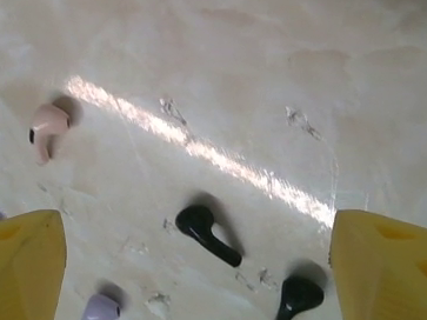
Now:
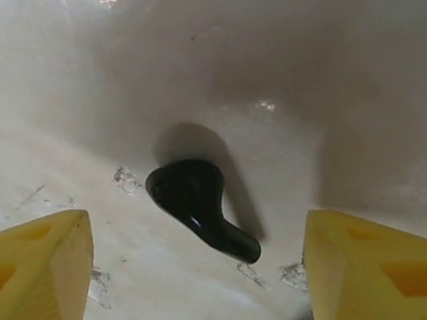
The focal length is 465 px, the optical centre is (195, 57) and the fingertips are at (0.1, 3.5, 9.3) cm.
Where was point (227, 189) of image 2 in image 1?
[218, 224]
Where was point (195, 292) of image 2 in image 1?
[218, 302]
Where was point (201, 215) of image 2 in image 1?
[201, 234]
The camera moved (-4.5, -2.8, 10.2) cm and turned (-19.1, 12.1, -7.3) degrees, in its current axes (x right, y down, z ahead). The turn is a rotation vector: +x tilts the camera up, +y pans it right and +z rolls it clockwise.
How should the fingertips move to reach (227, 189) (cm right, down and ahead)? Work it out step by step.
Same point in image 1: (218, 224)
Lens distortion: small
Without the rotation = (218, 224) rotated by (19.1, -12.1, 7.3) degrees = (109, 59)
Shift in y = 59 − 189 = -130 px
Pixels from centre = 59 − 57 = 2 px
Depth = (focal length × move down − pixels from centre × move ahead) / shift = (465 × (-2.8) − 2 × 10.2) / (-130) = (-1302 − 20.4) / (-130) = -1322.4 / (-130) = 10.2 cm
Right of the camera = (x − centre x) × depth / focal length = (227 − 195) × 10.2 / 465 = 0.7 cm
Down from the camera = (y − centre y) × depth / focal length = (189 − 57) × 10.2 / 465 = 2.9 cm
From the fingertips = (right, down, depth) − fingertips = (0.7, 2.9, 10.2) − (0.1, 3.5, 9.3) = (0.6, -0.6, 0.9) cm
Between the fingers? maybe
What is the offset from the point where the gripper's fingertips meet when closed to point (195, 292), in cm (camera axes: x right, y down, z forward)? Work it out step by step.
Same point in image 1: (218, 302)
Lens distortion: small
Without the rotation = (218, 302) rotated by (19.1, -12.1, 7.3) degrees = (102, 125)
Shift in y = 125 − 292 = -167 px
Pixels from centre = 125 − 57 = 68 px
Depth = (focal length × move down − pixels from centre × move ahead) / shift = (465 × (-2.8) − 68 × 10.2) / (-167) = (-1302 − 693.6) / (-167) = -1995.6 / (-167) = 11.9 cm
Right of the camera = (x − centre x) × depth / focal length = (195 − 195) × 11.9 / 465 = 0.0 cm
Down from the camera = (y − centre y) × depth / focal length = (292 − 57) × 11.9 / 465 = 6.0 cm
From the fingertips = (right, down, depth) − fingertips = (0.0, 6.0, 11.9) − (0.1, 3.5, 9.3) = (-0.1, 2.5, 2.6) cm
Between the fingers? no
